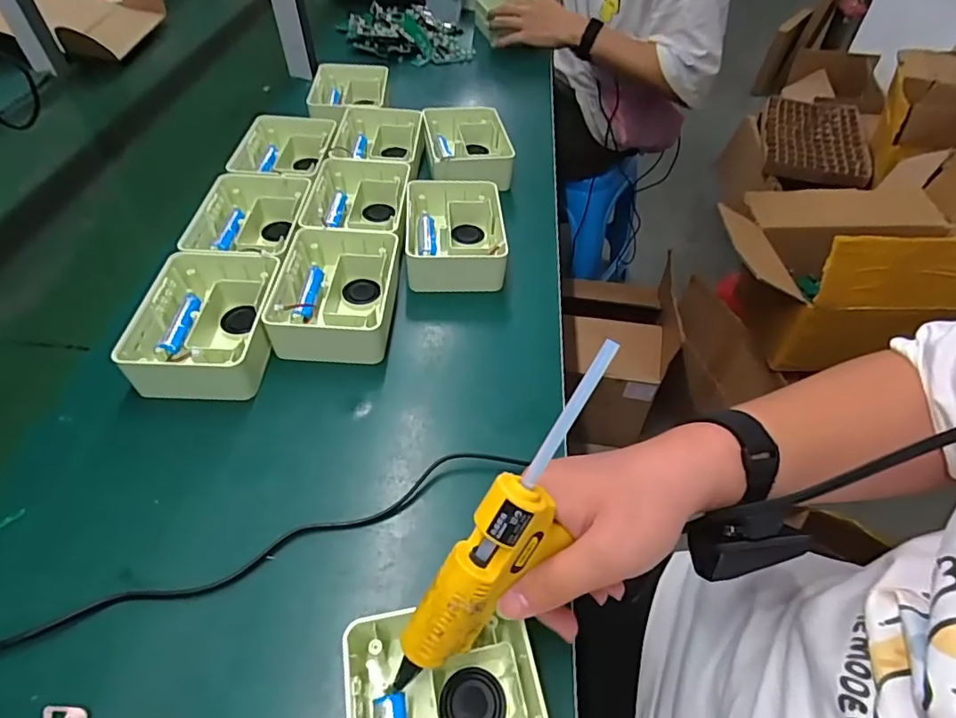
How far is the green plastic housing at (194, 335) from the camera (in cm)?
48.8
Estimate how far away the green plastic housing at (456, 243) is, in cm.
60.0
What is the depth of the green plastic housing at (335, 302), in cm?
52.6
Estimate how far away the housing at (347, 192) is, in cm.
61.8
